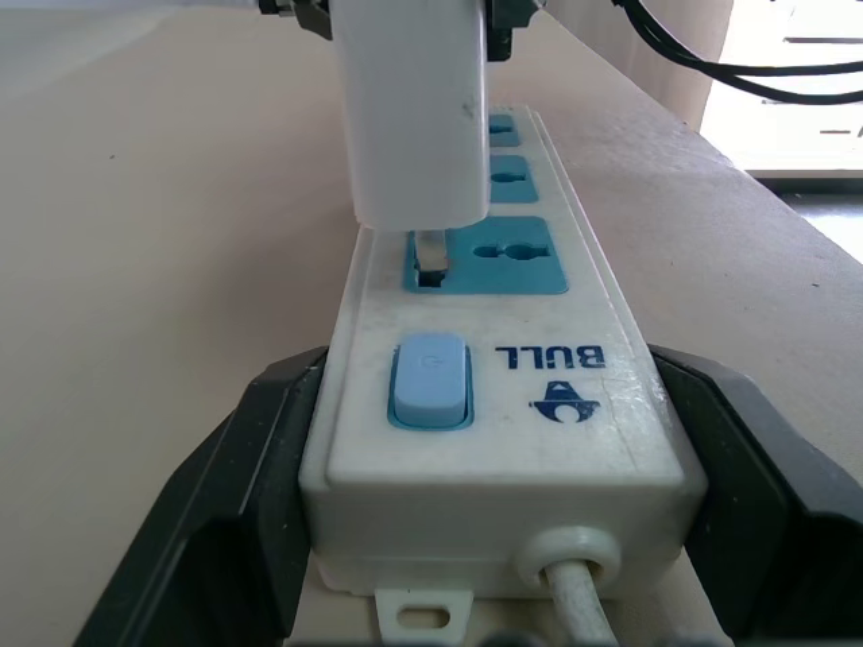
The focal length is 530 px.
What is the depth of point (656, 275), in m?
0.170
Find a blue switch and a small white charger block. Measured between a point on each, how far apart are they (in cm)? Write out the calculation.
Blue switch: at (429, 380), depth ≈ 8.2 cm
Small white charger block: at (573, 464), depth ≈ 7.4 cm
Gap across the image ≈ 2.3 cm
Depth gap = 8.2 - 7.4 = 0.8 cm
Total distance = sqrt(gap across the image^2 + depth gap^2) = sqrt(2.3^2 + 0.8^2) = 2.4 cm
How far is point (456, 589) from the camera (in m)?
0.087
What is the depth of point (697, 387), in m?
0.080
